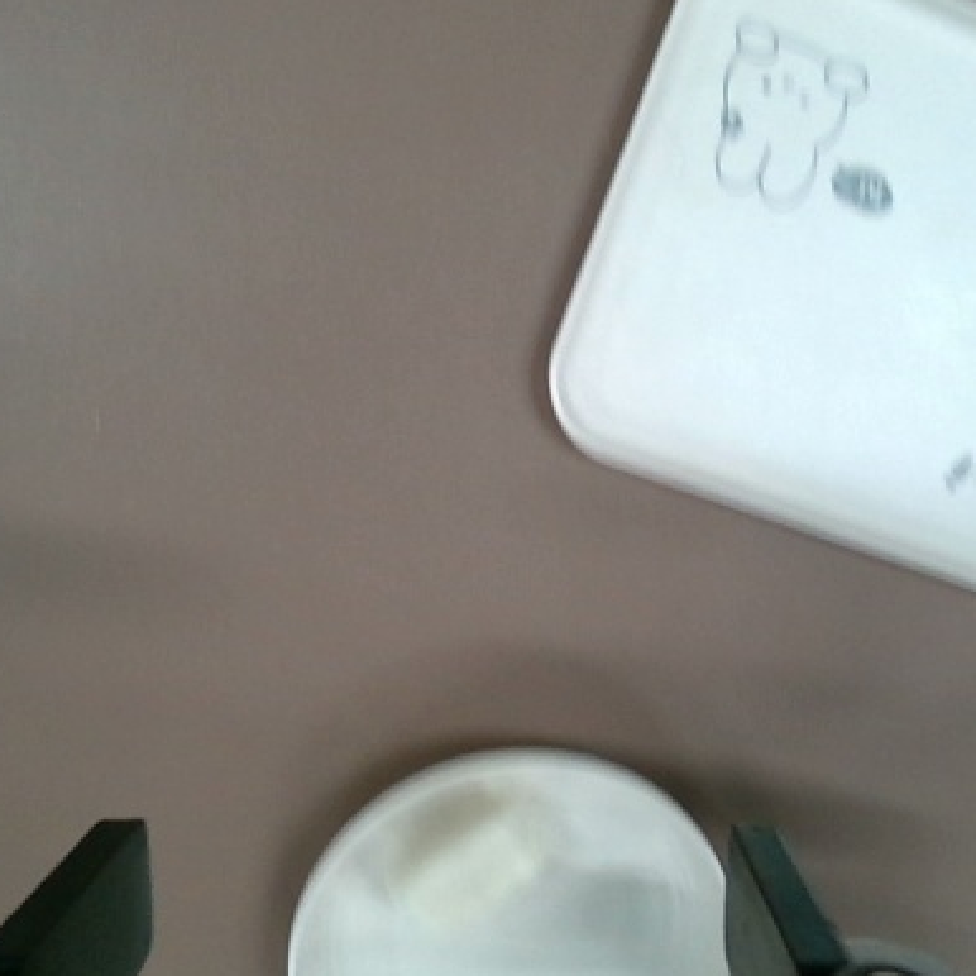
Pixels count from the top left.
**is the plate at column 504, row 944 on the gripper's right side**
yes

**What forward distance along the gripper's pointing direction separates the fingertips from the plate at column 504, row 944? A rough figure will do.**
About 27 cm along the axis.

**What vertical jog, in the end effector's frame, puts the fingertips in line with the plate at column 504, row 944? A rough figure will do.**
Move the gripper 16 cm down.

